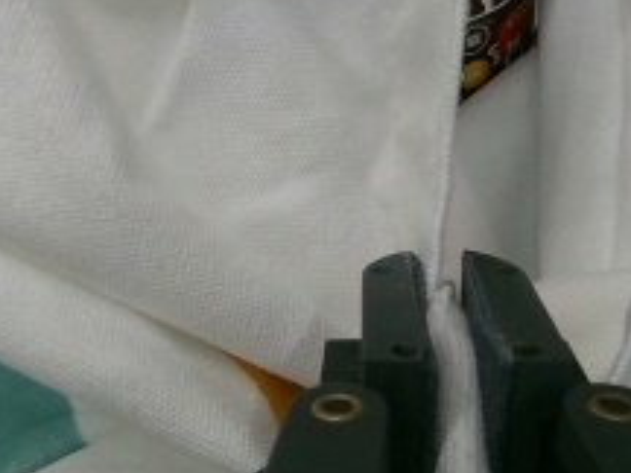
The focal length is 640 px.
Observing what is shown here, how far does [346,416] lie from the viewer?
6.9 cm

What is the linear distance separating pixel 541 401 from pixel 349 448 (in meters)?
0.025

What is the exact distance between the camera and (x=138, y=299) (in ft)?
0.362

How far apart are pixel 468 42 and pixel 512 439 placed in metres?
0.126

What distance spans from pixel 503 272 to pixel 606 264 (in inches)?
1.89

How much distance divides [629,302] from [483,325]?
1.90 inches

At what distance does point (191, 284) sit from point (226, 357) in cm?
2.0

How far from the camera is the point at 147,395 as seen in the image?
109 millimetres

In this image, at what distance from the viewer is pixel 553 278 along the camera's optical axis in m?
0.129

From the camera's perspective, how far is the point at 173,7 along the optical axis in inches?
5.96

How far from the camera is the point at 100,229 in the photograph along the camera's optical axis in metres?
0.105

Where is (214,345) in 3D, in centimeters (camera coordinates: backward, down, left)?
(-12.2, 2.1, 1.9)

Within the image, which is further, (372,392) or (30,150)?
(30,150)

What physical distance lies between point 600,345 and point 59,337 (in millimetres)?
92

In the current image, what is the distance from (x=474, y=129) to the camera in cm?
17.3

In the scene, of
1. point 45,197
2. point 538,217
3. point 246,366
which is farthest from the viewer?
point 538,217

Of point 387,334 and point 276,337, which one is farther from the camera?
point 276,337

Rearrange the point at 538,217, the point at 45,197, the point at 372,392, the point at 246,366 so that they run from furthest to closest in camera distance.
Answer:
1. the point at 538,217
2. the point at 246,366
3. the point at 45,197
4. the point at 372,392

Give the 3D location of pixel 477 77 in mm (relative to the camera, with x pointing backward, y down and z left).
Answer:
(-181, -46, -47)

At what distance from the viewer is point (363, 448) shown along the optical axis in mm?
64

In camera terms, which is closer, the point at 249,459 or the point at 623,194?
the point at 249,459

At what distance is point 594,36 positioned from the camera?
160 mm

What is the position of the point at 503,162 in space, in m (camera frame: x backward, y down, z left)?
(-0.167, -0.020, -0.050)
